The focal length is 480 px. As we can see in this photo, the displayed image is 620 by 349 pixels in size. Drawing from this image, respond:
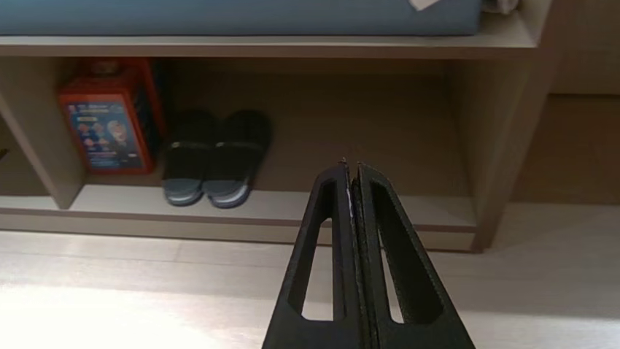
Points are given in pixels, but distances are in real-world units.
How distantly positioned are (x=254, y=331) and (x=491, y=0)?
62.5 centimetres

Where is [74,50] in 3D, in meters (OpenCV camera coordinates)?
(-0.332, -0.176, 0.678)

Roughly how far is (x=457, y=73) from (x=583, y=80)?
40.5 centimetres

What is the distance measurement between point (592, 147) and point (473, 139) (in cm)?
39.5

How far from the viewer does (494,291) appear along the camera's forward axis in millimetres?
841

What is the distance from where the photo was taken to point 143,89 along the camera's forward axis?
3.112 ft

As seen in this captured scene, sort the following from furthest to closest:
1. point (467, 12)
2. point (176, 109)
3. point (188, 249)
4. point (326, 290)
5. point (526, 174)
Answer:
point (176, 109)
point (526, 174)
point (188, 249)
point (326, 290)
point (467, 12)

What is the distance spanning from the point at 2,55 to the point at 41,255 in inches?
16.70

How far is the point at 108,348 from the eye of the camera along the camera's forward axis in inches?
31.03

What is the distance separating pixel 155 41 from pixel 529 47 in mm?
500

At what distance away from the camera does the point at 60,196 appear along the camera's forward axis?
2.973 ft

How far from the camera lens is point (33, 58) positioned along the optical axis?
2.665ft

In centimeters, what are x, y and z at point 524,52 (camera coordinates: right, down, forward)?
(27.8, -15.8, 62.2)

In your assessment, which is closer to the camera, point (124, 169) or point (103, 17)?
point (103, 17)

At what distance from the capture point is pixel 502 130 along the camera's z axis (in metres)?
0.729

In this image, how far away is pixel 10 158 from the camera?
1037 mm

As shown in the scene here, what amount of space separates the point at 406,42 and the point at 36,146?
648mm

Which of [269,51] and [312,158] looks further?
[312,158]

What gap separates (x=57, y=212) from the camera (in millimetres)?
928

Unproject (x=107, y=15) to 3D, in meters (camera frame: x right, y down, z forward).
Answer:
(-0.277, -0.217, 0.659)

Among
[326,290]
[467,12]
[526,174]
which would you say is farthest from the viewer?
[526,174]

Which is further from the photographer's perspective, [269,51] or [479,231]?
[479,231]

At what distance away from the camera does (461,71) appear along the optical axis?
3.324 feet
